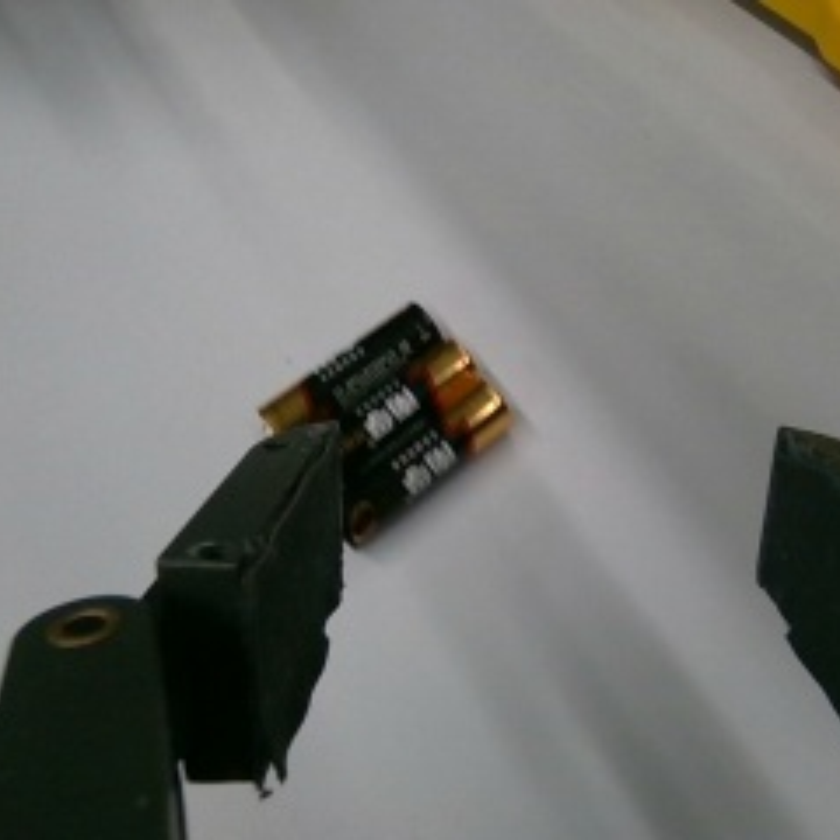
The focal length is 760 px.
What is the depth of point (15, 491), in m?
0.203
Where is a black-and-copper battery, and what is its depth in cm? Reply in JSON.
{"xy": [435, 442], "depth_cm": 18.1}
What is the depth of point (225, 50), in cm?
27.6
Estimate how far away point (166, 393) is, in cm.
21.0
